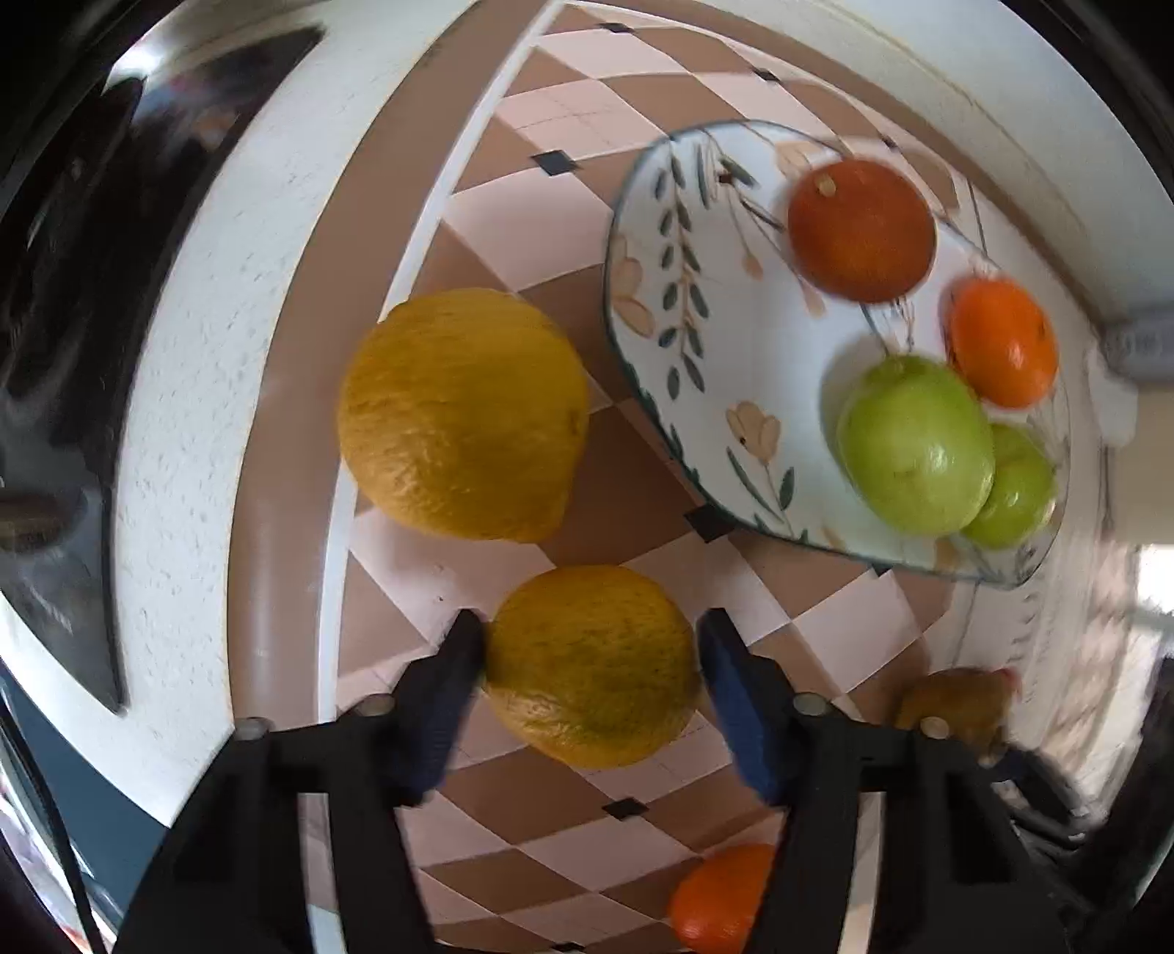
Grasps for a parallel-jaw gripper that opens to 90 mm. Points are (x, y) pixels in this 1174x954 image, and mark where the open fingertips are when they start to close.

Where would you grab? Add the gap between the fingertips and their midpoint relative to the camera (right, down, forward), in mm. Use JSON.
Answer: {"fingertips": [[369, 538], [578, 309]], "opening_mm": 81, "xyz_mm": [-30, -20, 109]}

